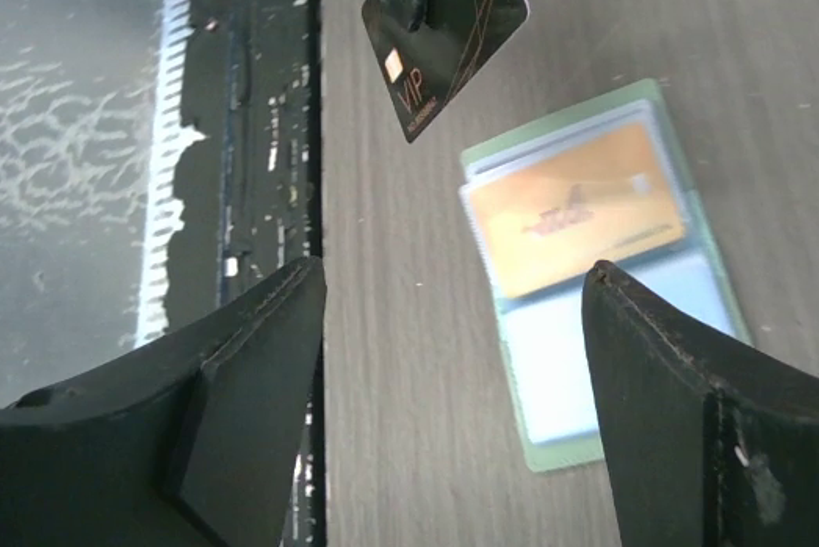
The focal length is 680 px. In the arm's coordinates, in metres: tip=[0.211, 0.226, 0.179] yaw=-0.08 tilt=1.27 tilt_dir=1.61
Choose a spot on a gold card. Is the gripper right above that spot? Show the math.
Gold card: pixel (583, 209)
Going straight down, the gripper lands at: (599, 365)
Gap right in the image ~ 0.001 m
Gap up in the image ~ 0.066 m
Image right, in the arm's axes = (cos(yaw), sin(yaw)) = (cos(-0.08), sin(-0.08)) = (0.997, -0.080)
Image up, in the arm's axes = (-sin(yaw), cos(yaw)) = (0.080, 0.997)
Move = gap right * image right + gap up * image up = 0.001 * (0.997, -0.080) + 0.066 * (0.080, 0.997) = (0.006, 0.066) m
Target = tip + move = (0.211, 0.226) + (0.006, 0.066) = (0.217, 0.292) m
Distance to move = sqrt(0.006**2 + 0.066**2) = 0.066 m
Lined up (within 0.02 m)? 0.066 >= 0.02, so no
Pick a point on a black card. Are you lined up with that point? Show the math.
Black card: pixel (434, 55)
Going straight down, the gripper lands at: (599, 365)
Gap right in the image ~ -0.015 m
Gap up in the image ~ 0.074 m
Image right, in the arm's axes = (cos(yaw), sin(yaw)) = (cos(-0.08), sin(-0.08)) = (0.997, -0.080)
Image up, in the arm's axes = (-sin(yaw), cos(yaw)) = (0.080, 0.997)
Move = gap right * image right + gap up * image up = -0.015 * (0.997, -0.080) + 0.074 * (0.080, 0.997) = (-0.009, 0.075) m
Target = tip + move = (0.211, 0.226) + (-0.009, 0.075) = (0.202, 0.301) m
Distance to move = sqrt((-0.009)**2 + 0.075**2) = 0.076 m
Lined up (within 0.02 m)? 0.076 >= 0.02, so no
